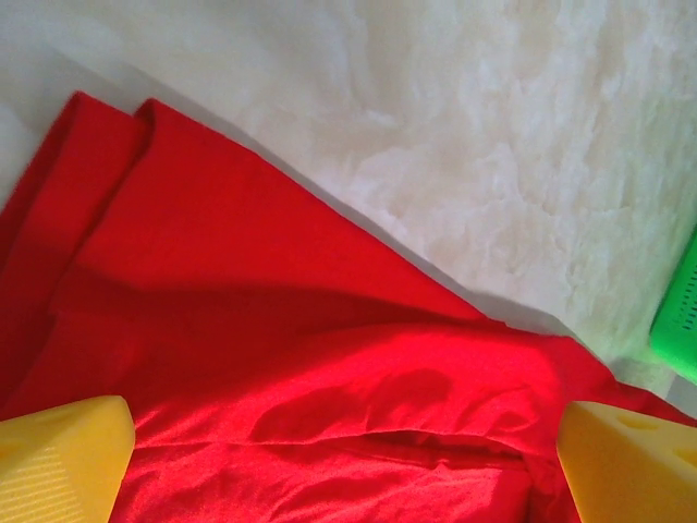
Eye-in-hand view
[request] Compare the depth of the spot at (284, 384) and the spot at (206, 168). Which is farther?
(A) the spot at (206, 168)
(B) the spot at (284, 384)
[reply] (B) the spot at (284, 384)
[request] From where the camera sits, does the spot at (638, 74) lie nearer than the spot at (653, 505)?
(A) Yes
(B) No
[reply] (B) No
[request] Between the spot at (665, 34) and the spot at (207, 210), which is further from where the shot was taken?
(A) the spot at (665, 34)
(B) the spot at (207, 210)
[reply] (A) the spot at (665, 34)
